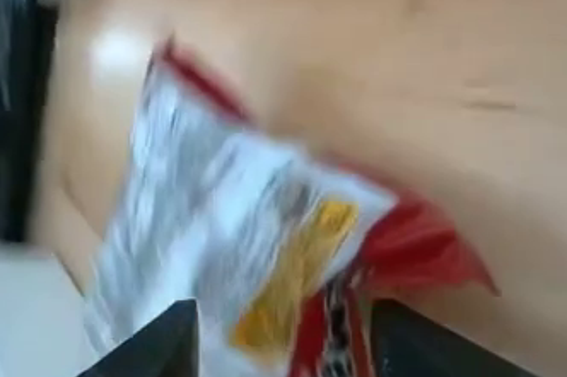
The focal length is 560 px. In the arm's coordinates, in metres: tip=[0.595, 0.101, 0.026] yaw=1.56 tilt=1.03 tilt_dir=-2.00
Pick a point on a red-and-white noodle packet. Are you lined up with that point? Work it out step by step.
Red-and-white noodle packet: at (255, 231)
Going straight down, the gripper lands at: (302, 318)
Error right in the image ~ -0.013 m
Error up in the image ~ 0.017 m
Image right, in the arm's axes = (cos(yaw), sin(yaw)) = (cos(1.56), sin(1.56)) = (0.011, 1.000)
Image up, in the arm's axes = (-sin(yaw), cos(yaw)) = (-1.000, 0.011)
Move = error right * image right + error up * image up = -0.013 * (0.011, 1.000) + 0.017 * (-1.000, 0.011) = (-0.017, -0.013) m
Target = tip + move = (0.595, 0.101) + (-0.017, -0.013) = (0.578, 0.088) m
Length of the move = sqrt((-0.017)**2 + (-0.013)**2) = 0.021 m
Lined up (within 0.02 m)? 0.021 >= 0.02, so no
